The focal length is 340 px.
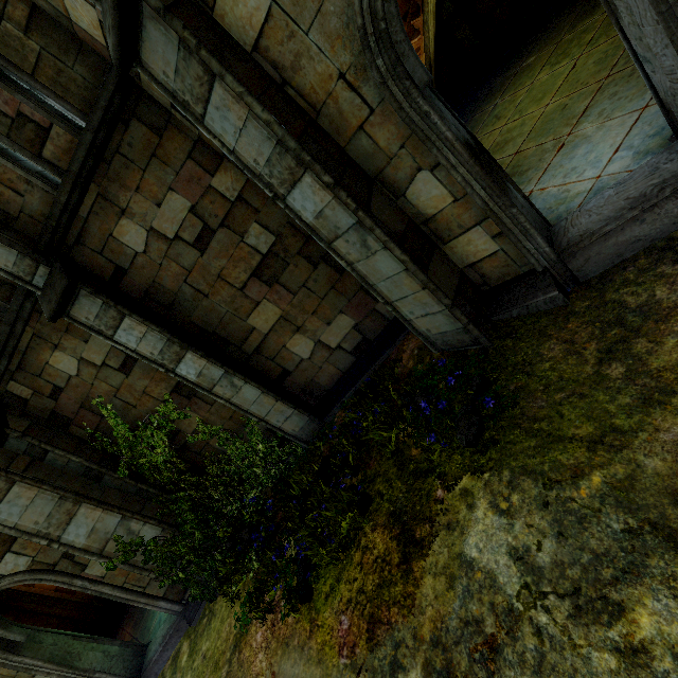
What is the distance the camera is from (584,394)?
11.3 ft

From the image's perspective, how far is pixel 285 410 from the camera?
6.81 meters

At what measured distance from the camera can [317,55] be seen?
3.34m

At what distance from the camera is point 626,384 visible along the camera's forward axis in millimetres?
3227

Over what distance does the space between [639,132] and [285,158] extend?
185 inches

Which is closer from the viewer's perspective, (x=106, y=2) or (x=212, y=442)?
(x=106, y=2)

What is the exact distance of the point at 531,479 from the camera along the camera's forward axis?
129 inches

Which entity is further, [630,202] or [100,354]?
[100,354]

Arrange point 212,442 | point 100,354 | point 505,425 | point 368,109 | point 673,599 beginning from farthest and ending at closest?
point 212,442 > point 100,354 > point 505,425 > point 368,109 > point 673,599

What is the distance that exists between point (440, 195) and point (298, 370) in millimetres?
4288

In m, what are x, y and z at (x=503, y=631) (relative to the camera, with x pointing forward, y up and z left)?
(2.81, -2.43, -1.37)

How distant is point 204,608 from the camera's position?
7441mm

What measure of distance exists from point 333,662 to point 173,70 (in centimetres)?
675

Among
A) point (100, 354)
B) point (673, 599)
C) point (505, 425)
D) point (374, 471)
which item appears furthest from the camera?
point (100, 354)

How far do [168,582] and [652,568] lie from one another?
7626mm

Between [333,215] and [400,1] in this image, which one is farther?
[400,1]

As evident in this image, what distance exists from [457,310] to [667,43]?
2896 millimetres

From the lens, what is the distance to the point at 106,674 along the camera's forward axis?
722 cm

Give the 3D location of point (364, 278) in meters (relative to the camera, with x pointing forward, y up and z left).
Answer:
(4.72, 0.85, -0.36)

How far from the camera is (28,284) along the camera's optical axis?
557 cm

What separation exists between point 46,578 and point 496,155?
1265cm

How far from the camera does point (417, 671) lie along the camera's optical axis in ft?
10.5

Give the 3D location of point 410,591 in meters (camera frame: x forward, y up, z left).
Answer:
(3.65, -2.72, -0.77)
